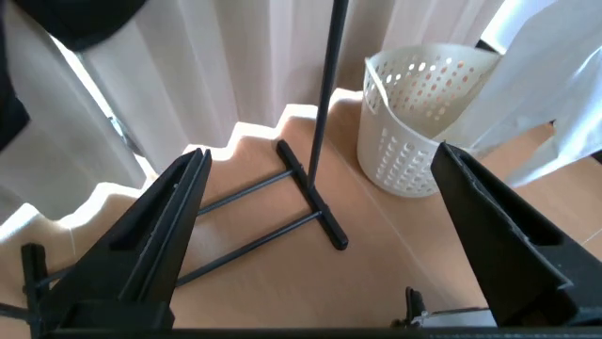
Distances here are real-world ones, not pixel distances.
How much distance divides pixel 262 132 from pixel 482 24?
3.158 feet

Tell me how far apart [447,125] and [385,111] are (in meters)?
0.452

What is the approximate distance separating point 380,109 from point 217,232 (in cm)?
56.4

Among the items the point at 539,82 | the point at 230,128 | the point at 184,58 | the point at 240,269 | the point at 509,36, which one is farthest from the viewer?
the point at 509,36

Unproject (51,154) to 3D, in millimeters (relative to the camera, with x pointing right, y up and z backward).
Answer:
(-587, 30, -729)

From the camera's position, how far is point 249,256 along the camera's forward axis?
0.866m

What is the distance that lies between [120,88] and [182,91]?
153 millimetres

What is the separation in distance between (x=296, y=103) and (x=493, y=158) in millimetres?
715

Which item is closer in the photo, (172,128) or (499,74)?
(499,74)

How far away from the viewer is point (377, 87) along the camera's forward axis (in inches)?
26.68

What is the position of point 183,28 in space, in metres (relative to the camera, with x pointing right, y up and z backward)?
(-0.233, 0.283, -0.627)

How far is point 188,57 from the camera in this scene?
689 mm

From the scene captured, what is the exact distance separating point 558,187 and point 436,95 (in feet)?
1.658

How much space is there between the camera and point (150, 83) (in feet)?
2.366

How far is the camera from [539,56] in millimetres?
543

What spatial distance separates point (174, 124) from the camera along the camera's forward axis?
883 millimetres

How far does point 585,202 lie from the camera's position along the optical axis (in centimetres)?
98.6

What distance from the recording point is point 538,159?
63.2 centimetres

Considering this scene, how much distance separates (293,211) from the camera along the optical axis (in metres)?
0.941

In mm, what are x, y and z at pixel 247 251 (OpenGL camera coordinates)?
(-141, -235, -862)

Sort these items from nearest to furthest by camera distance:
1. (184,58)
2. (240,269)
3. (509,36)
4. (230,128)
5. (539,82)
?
1. (539,82)
2. (184,58)
3. (240,269)
4. (230,128)
5. (509,36)

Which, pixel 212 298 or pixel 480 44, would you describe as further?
pixel 480 44

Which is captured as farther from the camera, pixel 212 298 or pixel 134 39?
pixel 212 298
